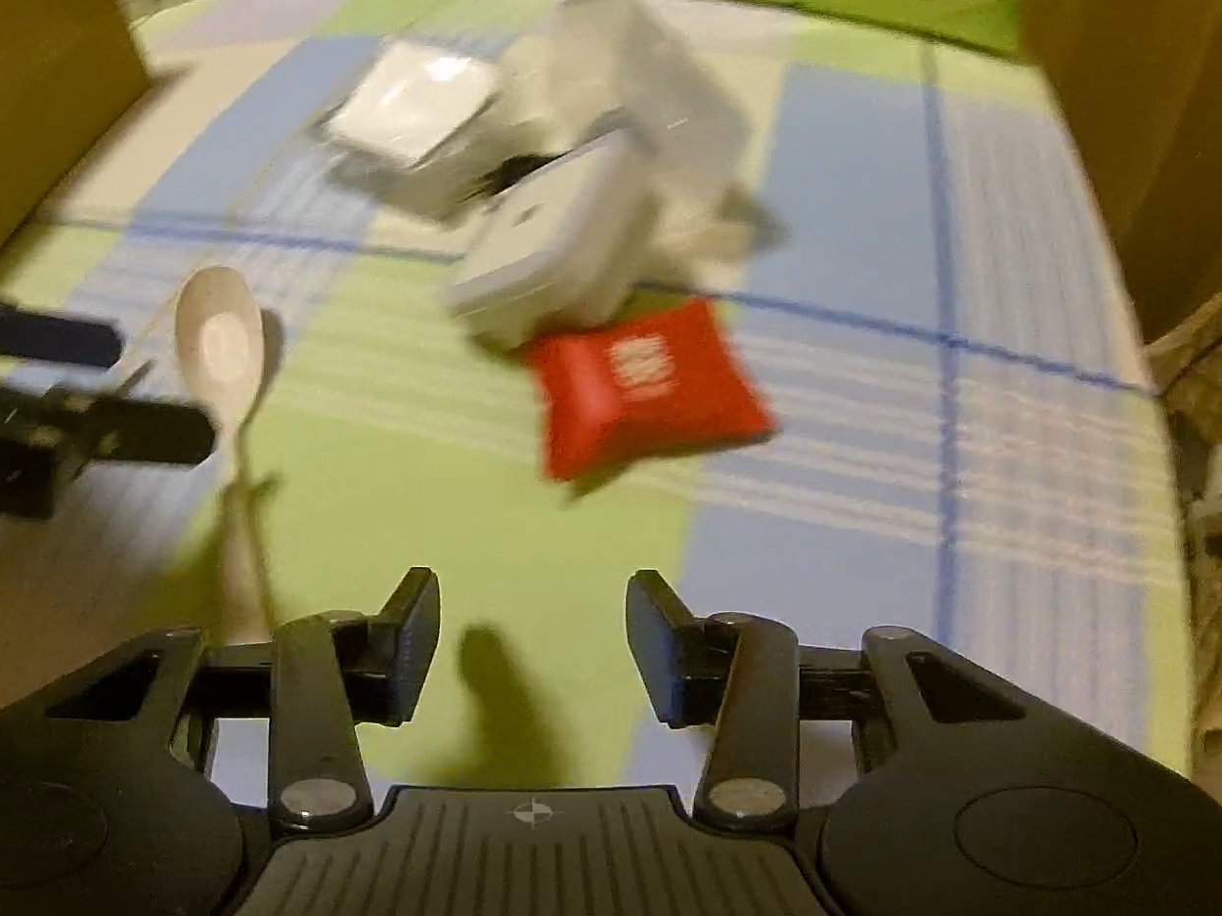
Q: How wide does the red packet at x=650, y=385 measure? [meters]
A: 0.039 meters wide.
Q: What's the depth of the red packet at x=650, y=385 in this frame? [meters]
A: Roughly 0.205 meters from the viewpoint.
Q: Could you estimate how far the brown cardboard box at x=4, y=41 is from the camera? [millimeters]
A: 285 millimeters from the camera.
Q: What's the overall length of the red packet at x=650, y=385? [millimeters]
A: It's about 58 millimeters long.
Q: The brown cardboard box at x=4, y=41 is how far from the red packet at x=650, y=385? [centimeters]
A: Just about 38.8 centimeters.
